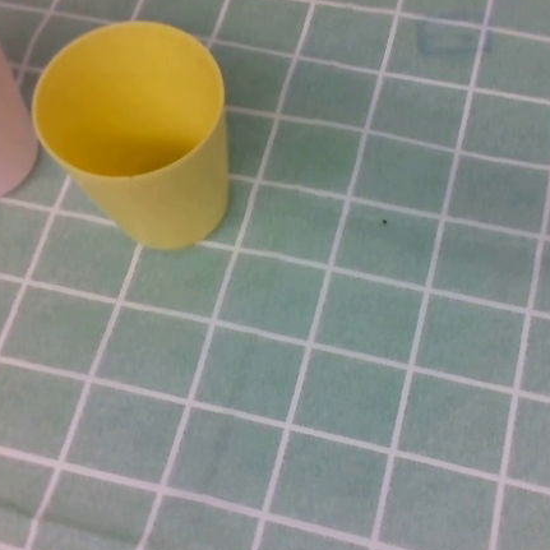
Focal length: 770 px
Input: Quick check: width of the yellow cup at pixel (129, 100) (inches)? Answer in JSON.
Output: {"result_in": 3.9}
